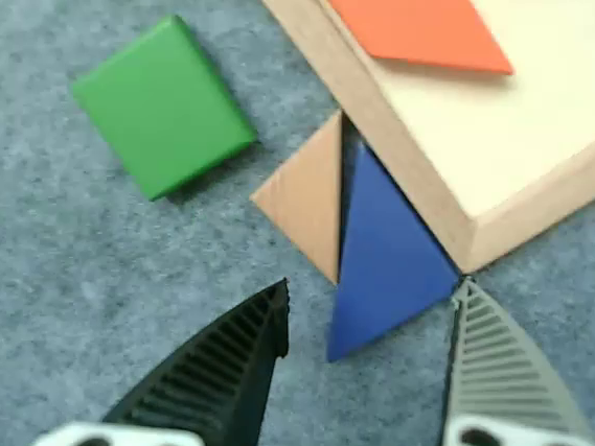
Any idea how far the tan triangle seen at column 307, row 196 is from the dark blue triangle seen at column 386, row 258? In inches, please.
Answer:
Somewhere around 1.1 inches.
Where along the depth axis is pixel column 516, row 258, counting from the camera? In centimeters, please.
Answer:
I'd say 13.4 centimeters.
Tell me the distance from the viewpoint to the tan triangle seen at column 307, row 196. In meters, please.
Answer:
Its depth is about 0.126 meters.
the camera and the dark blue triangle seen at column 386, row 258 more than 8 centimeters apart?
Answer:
Yes
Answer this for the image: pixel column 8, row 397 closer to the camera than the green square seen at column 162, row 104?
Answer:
No
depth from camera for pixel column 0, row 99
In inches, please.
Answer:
It's 5.3 inches away.
